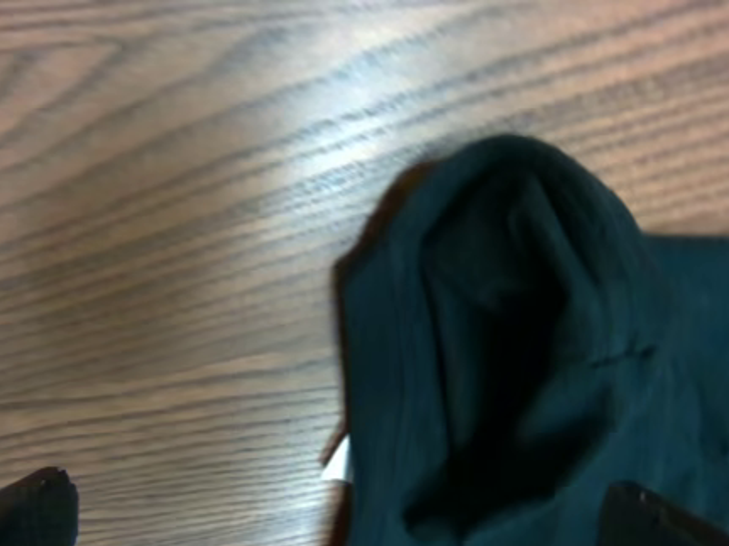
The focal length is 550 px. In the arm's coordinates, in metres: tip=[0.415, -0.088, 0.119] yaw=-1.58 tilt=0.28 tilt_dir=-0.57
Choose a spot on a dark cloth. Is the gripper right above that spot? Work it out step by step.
Dark cloth: pixel (606, 318)
Spot straight below the gripper: (290, 321)
Error right in the picture ≈ 0.090 m
Error up in the picture ≈ 0.015 m
Picture right, in the arm's axes = (cos(yaw), sin(yaw)) = (cos(-1.58), sin(-1.58)) = (-0.009, -1.000)
Picture up, in the arm's axes = (-sin(yaw), cos(yaw)) = (1.000, -0.009)
Move = error right × picture right + error up × picture up = 0.090 × (-0.009, -1.000) + 0.015 × (1.000, -0.009) = (0.014, -0.090) m
New position = tip + move = (0.415, -0.088) + (0.014, -0.090) = (0.429, -0.178) m
Length of the move = √(0.014² + (-0.090)²) = 0.091 m
Lined up (within 0.02 m)? 0.091 ≥ 0.02, so no
